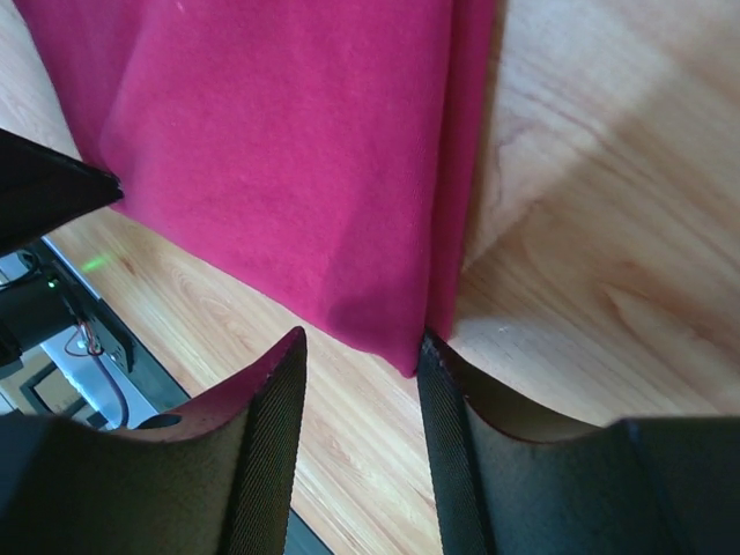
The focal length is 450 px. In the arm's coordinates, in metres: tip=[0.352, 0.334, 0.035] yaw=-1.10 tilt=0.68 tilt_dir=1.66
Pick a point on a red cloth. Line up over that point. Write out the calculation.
Red cloth: at (291, 138)
Going straight down, the gripper lands at: (373, 325)
Error right in the image ~ -0.032 m
Error up in the image ~ 0.058 m
Image right, in the arm's axes = (cos(yaw), sin(yaw)) = (cos(-1.10), sin(-1.10)) = (0.454, -0.891)
Image up, in the arm's axes = (-sin(yaw), cos(yaw)) = (0.891, 0.454)
Move = error right * image right + error up * image up = -0.032 * (0.454, -0.891) + 0.058 * (0.891, 0.454) = (0.037, 0.055) m
Goal = tip + move = (0.352, 0.334) + (0.037, 0.055) = (0.389, 0.389) m
Distance to move = sqrt(0.037**2 + 0.055**2) = 0.066 m
Already lined up (within 0.02 m)? 0.066 >= 0.02, so no
